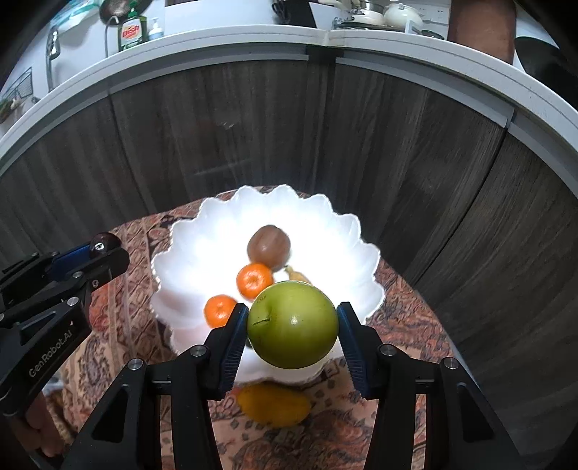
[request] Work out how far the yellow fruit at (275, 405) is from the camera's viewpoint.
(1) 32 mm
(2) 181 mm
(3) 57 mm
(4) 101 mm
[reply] 2
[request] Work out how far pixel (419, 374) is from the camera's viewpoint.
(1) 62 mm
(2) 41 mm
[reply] 1
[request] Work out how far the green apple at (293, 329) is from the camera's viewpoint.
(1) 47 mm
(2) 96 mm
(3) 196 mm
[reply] 2
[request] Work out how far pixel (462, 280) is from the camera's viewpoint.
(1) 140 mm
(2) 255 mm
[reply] 2
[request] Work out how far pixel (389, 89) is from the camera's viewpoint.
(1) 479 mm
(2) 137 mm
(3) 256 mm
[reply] 3
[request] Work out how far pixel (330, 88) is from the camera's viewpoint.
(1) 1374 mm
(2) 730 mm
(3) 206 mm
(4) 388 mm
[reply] 4
